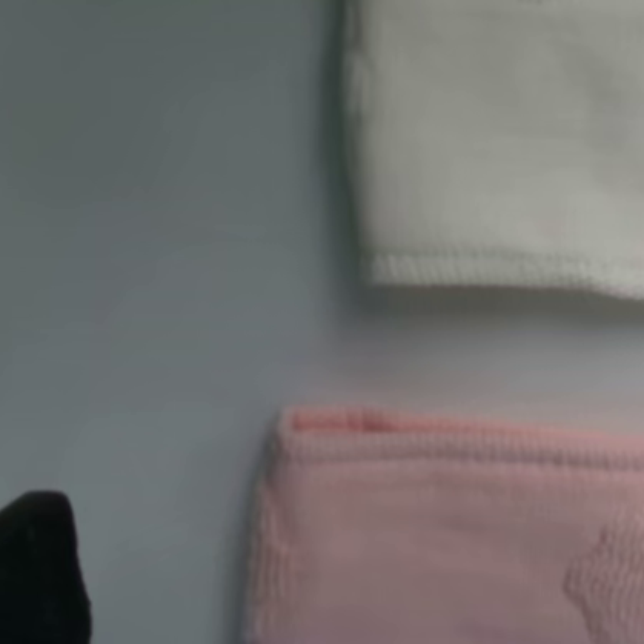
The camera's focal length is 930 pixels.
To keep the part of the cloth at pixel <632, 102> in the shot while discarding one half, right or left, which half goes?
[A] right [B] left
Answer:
B
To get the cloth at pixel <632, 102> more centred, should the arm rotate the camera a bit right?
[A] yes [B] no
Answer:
A
